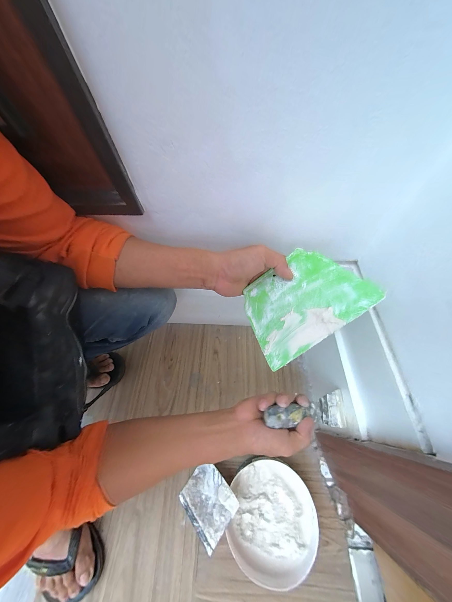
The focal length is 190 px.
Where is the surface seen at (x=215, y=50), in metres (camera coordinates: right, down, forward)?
(-0.009, -0.199, 0.151)

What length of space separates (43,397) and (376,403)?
488mm

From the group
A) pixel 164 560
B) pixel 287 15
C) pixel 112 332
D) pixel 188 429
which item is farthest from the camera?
pixel 164 560

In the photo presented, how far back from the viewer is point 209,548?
35.5cm

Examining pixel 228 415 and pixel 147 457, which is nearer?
pixel 147 457

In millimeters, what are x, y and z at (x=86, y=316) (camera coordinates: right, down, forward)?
(-216, 24, 295)

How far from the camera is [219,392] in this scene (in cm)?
51.6

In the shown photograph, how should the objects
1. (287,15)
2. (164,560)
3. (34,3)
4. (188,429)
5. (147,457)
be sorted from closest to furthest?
(287,15)
(34,3)
(147,457)
(188,429)
(164,560)

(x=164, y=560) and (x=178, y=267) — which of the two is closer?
(x=178, y=267)

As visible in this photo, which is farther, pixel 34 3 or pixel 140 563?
pixel 140 563

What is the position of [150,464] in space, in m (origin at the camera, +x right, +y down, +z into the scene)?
(-0.097, 0.210, 0.244)

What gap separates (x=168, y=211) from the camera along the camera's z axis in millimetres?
283

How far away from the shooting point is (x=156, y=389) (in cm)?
52.5

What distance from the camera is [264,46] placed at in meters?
0.147

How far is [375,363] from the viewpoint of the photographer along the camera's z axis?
0.348 metres

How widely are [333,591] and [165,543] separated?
0.324 meters

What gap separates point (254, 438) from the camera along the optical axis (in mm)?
261

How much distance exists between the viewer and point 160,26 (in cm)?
14.7

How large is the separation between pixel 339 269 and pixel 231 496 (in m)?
0.472

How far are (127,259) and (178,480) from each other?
0.509m

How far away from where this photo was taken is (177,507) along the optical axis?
16.16 inches

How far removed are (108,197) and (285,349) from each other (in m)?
0.325

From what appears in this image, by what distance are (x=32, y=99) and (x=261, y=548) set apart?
29.22 inches
